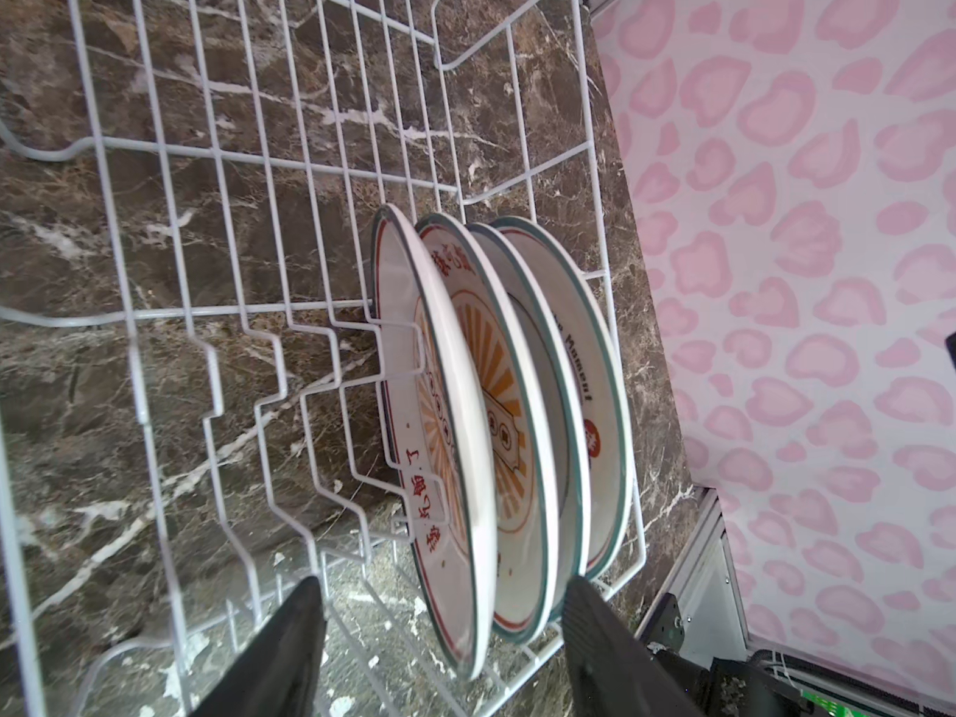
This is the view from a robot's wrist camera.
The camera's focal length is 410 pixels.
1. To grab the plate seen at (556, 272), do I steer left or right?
My answer: right.
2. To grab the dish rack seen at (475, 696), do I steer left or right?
My answer: right.
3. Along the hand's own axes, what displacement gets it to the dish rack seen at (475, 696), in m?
Move 0.026 meters right, 0.297 meters down and 0.125 meters forward.
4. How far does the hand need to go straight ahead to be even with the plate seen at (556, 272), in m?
Estimated 0.109 meters.
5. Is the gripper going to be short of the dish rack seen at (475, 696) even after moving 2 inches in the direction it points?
yes
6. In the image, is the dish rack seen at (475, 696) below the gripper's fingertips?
Yes.
